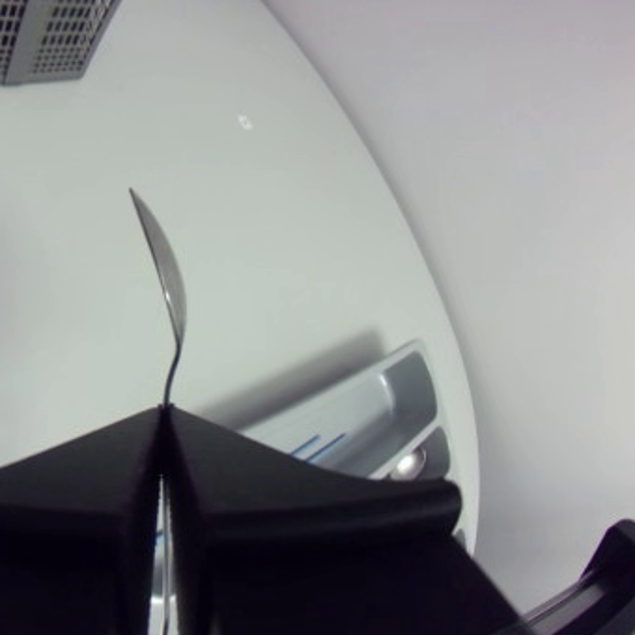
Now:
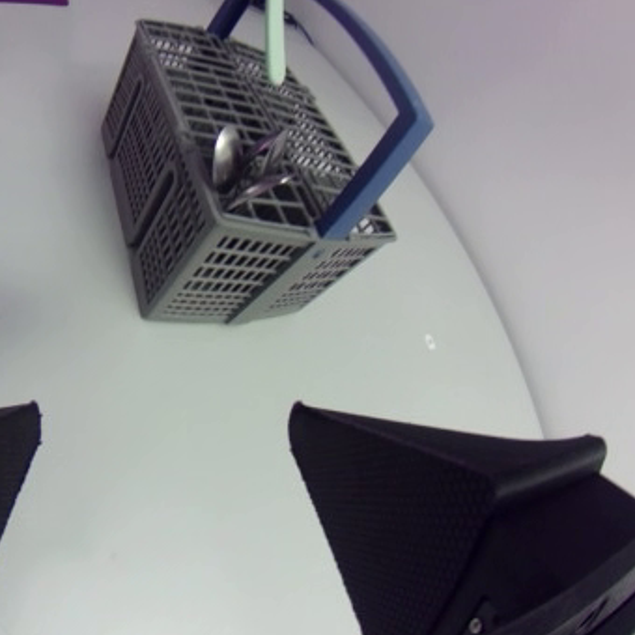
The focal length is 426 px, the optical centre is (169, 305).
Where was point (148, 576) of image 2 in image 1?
out of view
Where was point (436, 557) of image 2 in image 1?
on the gripper
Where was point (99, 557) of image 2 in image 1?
out of view
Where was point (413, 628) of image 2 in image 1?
on the gripper
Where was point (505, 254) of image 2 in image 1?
[360, 76]
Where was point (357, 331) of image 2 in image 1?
[145, 98]
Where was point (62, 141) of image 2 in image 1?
out of view
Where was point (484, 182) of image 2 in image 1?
[335, 13]
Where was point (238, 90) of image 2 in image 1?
out of view
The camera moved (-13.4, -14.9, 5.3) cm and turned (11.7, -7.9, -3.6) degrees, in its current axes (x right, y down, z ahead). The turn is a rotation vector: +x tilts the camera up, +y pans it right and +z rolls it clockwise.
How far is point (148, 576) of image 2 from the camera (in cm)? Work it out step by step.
In image 1: out of view, so can't triangulate
Depth ≈ 21.2 cm
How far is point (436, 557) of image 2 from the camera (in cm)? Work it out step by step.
In image 1: it moves with the camera, so can't triangulate
Depth ≈ 5.0 cm
